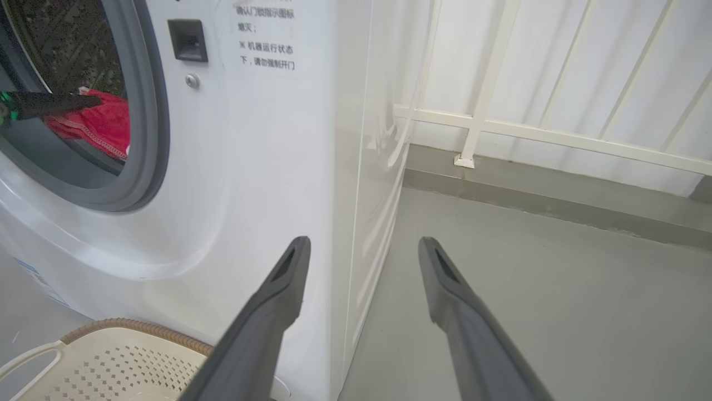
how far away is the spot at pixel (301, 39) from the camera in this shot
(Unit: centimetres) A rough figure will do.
12 cm
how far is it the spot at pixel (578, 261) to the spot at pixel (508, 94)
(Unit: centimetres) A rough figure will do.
61 cm
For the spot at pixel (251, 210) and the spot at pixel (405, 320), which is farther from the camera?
The spot at pixel (405, 320)
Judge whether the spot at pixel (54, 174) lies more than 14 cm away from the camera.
Yes
